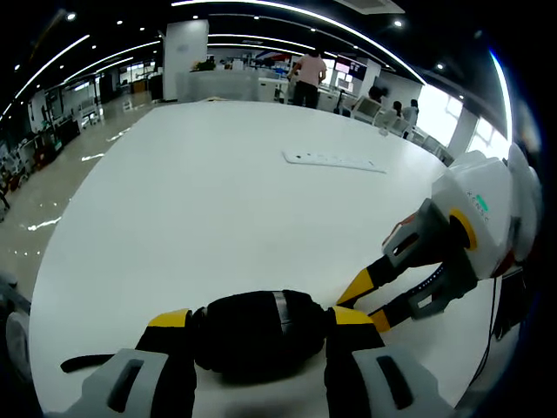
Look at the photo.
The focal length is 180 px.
* **closest to lens, the case at (248, 343) or the table at (217, 191):** the case
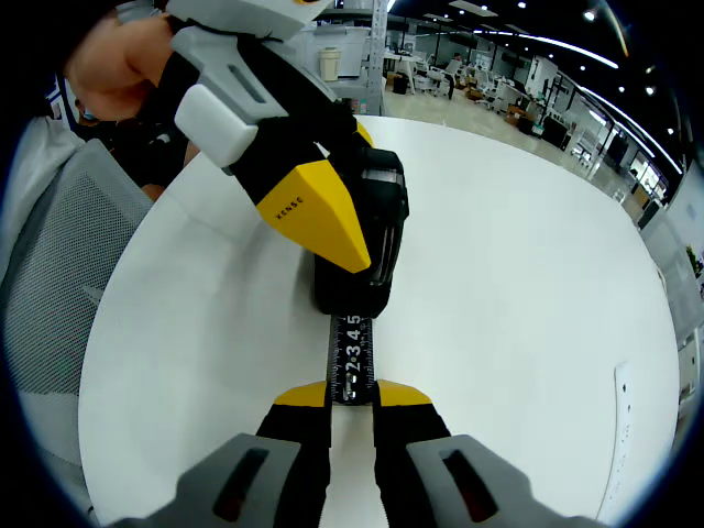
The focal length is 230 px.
* **closest to lens, pixel (187, 362) or pixel (219, 273):** pixel (187, 362)
